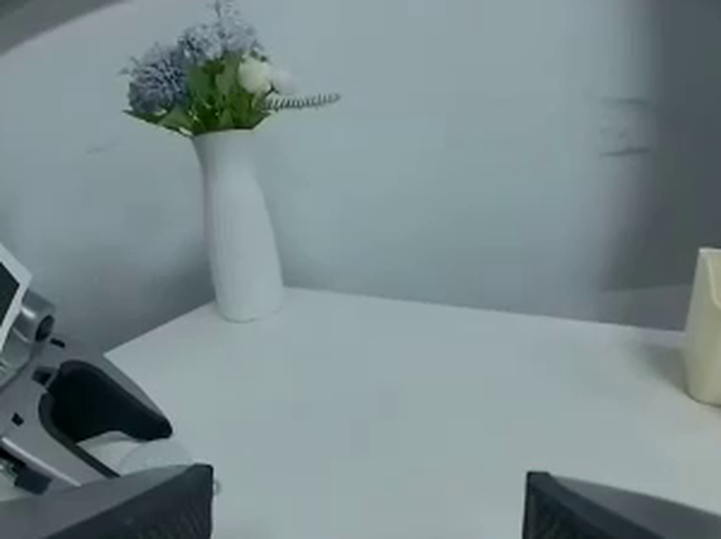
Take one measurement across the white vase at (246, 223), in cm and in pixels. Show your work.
True size ≈ 8.2 cm
Edges: (206, 230), (270, 220)
Size in pixels = √((270 − 206)² + (230 − 220)²) = 65 px
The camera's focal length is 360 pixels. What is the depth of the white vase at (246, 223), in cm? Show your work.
Depth = focal length × true size ÷ size in pixels = 360 × 8.2 ÷ 65 = 45.4 cm
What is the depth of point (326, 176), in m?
0.645
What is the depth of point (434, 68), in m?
0.579
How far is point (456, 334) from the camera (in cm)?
39.0
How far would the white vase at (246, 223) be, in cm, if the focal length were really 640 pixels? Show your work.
Depth = focal length × true size ÷ size in pixels = 640 × 8.2 ÷ 65 = 80.7 cm
